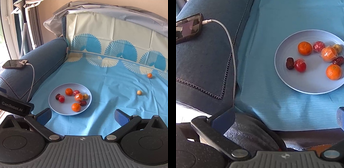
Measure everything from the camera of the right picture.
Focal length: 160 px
The phone seen at [176, 32] and the spot at pixel [248, 70]: which is further from the camera?
a) the spot at pixel [248, 70] b) the phone seen at [176, 32]
Answer: a
Say the depth of the pale blue plate seen at [308, 86].
a) 35 cm b) 19 cm
Answer: a
Find the depth of the spot at pixel [311, 88].
a) 53 cm b) 35 cm
Answer: b
